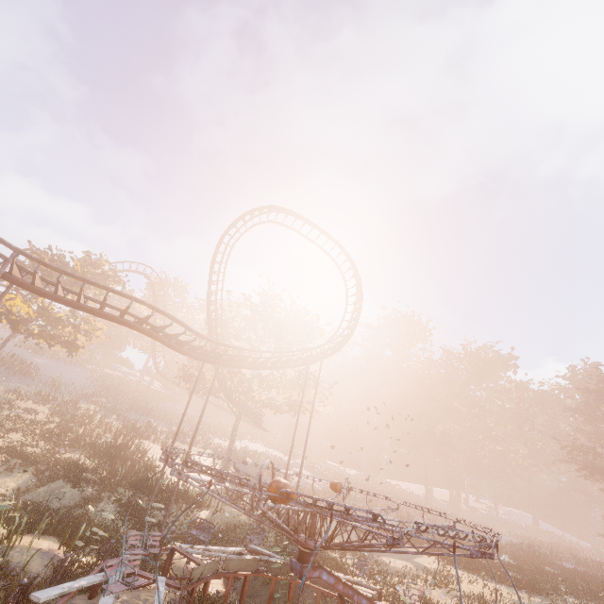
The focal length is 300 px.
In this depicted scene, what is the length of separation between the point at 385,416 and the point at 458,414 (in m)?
14.7

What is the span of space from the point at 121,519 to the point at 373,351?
70.1 m

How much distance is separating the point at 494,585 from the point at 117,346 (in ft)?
208

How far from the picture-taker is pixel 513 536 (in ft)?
181

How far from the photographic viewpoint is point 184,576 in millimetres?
11797

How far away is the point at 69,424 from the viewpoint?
27.8 m

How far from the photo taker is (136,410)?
4447 centimetres

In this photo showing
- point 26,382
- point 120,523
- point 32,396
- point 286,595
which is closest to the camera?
point 286,595

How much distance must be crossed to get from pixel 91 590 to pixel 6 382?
34504 mm

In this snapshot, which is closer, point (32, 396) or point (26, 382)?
point (32, 396)

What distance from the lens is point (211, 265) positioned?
25688 millimetres

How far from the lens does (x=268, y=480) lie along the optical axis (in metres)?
34.7

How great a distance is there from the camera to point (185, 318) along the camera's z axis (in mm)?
71625

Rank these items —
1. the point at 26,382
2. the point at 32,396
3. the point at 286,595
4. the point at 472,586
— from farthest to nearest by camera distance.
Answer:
1. the point at 26,382
2. the point at 32,396
3. the point at 472,586
4. the point at 286,595

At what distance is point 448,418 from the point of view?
59.6 metres

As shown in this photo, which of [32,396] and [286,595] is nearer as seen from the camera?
[286,595]

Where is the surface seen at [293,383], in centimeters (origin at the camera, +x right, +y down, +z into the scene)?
(-89, 814, 3011)

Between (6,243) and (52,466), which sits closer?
(6,243)

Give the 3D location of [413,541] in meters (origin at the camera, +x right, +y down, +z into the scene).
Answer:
(8.45, 18.08, 22.83)

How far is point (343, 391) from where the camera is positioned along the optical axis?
62.8 meters

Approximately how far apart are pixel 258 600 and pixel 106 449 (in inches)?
777

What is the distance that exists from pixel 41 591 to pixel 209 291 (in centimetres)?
2074

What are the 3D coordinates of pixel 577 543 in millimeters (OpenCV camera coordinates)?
(52834, 46309, 58000)
